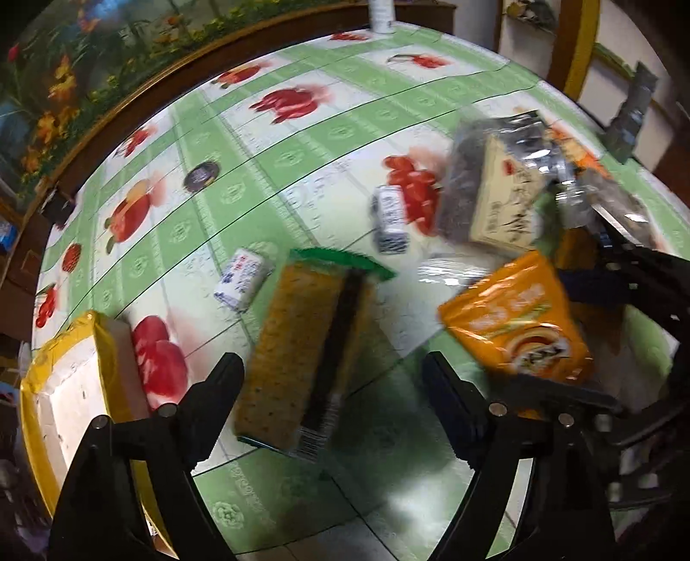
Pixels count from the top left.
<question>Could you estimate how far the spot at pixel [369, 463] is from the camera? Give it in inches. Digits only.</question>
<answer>4.1</answer>
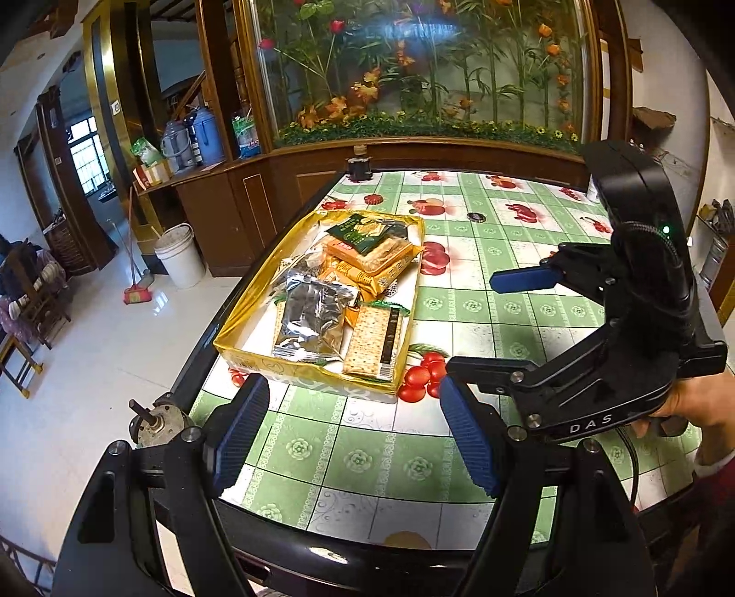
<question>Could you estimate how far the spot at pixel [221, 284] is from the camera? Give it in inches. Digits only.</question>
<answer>68.6</answer>
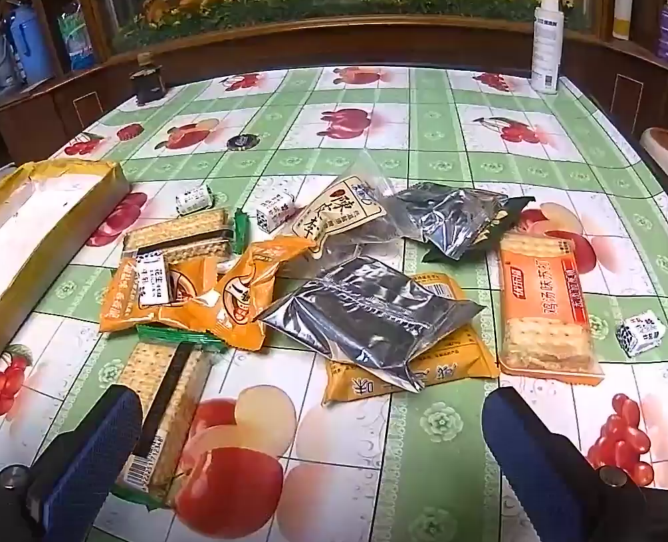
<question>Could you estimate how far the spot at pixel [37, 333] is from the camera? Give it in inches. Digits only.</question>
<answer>10.3</answer>
